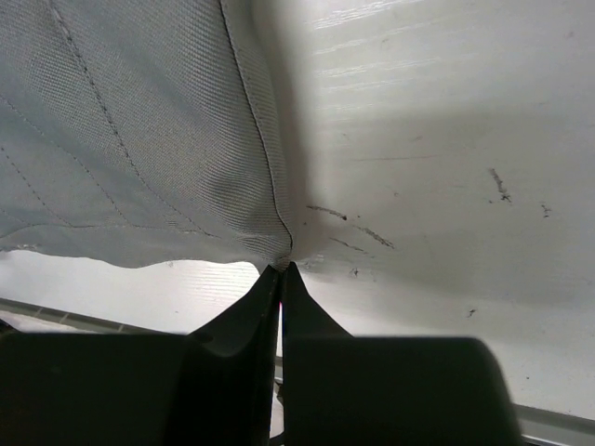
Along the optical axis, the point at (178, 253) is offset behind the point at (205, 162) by 0.058 m.
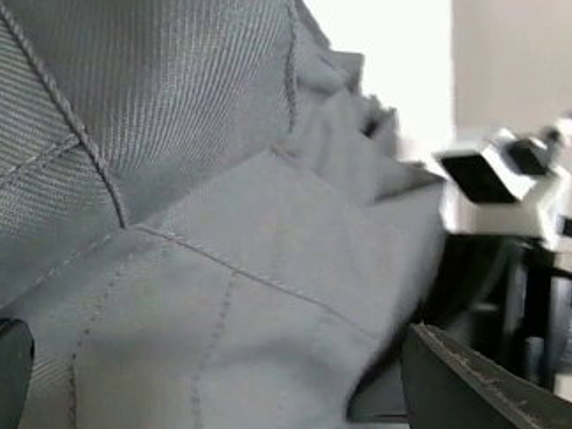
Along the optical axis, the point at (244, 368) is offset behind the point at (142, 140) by 0.108 m.
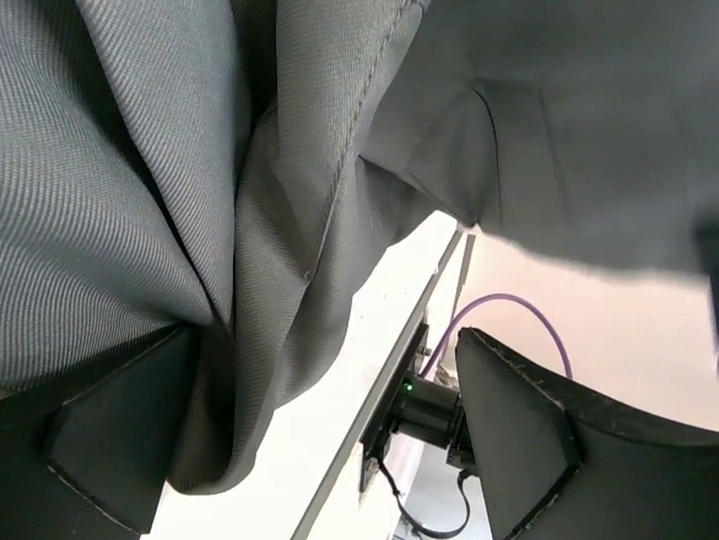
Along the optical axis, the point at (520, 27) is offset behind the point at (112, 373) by 0.035 m.
